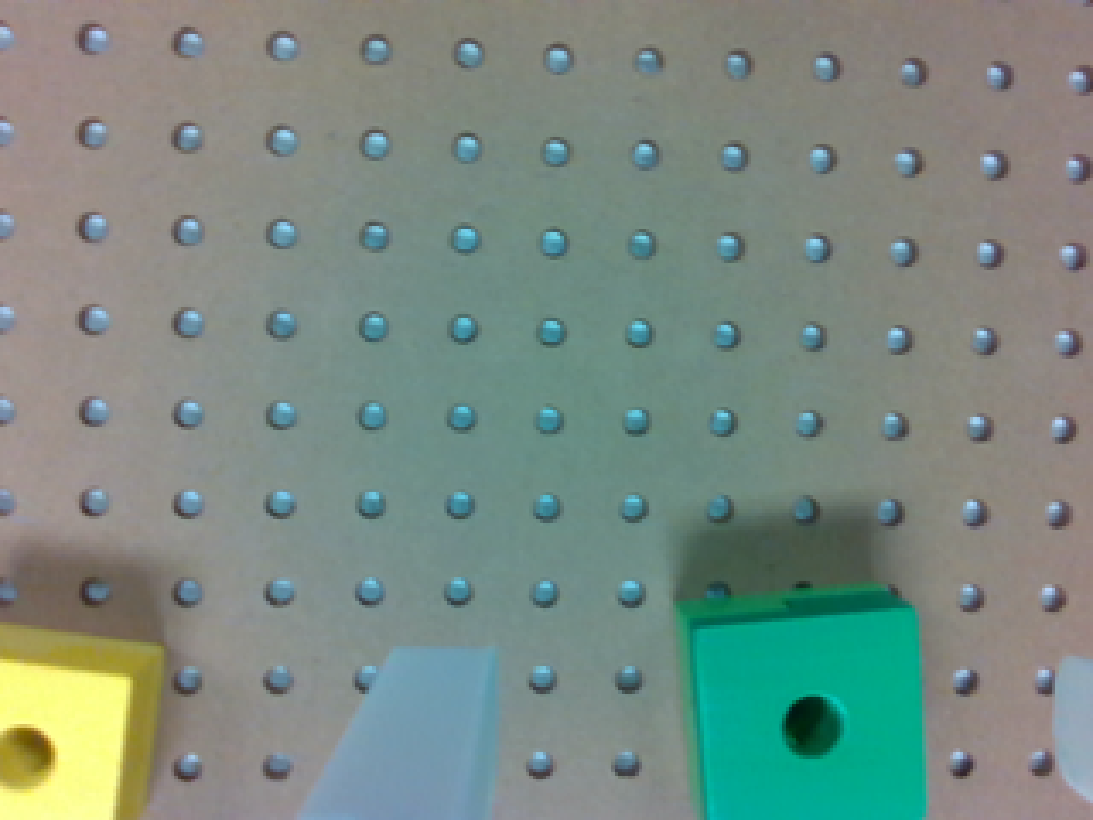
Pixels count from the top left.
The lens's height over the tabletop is 30 centimetres.
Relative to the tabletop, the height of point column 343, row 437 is 0 centimetres.
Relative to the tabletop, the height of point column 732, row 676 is 3 centimetres.
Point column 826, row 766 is 3 centimetres above the tabletop.
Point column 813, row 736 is 2 centimetres above the tabletop.
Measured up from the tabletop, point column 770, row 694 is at 3 centimetres.
